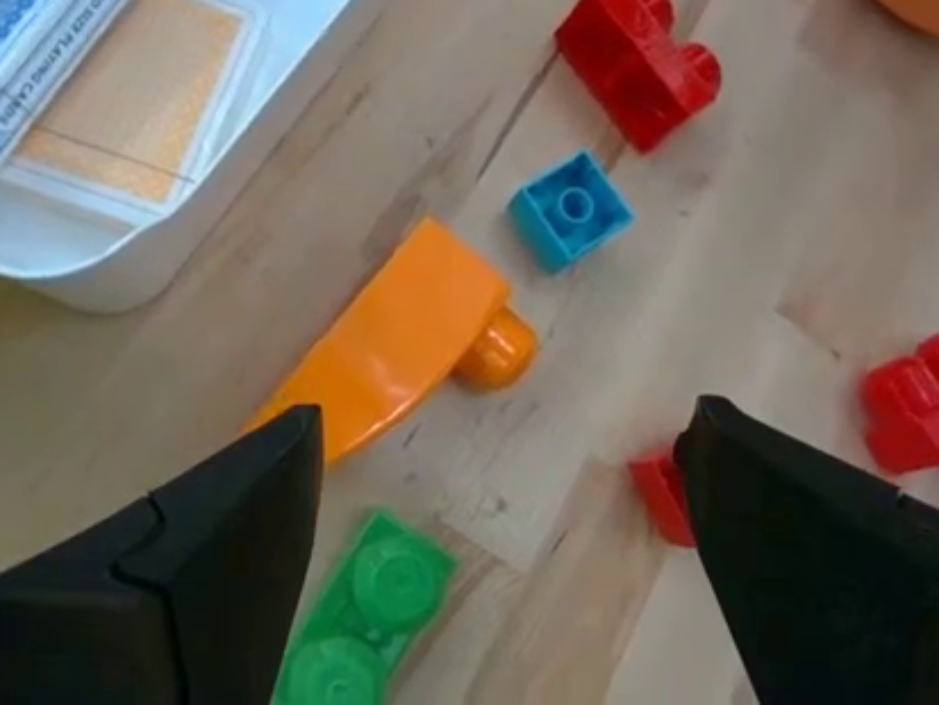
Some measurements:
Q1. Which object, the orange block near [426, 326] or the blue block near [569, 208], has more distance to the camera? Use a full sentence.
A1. Of the orange block near [426, 326] and the blue block near [569, 208], the more remote from the camera is the blue block.

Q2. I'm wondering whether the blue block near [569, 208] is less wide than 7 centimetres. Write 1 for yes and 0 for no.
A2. 1

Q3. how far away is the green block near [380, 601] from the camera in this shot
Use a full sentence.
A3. The distance between the camera and the green block near [380, 601] comes out to 20.8 centimetres.

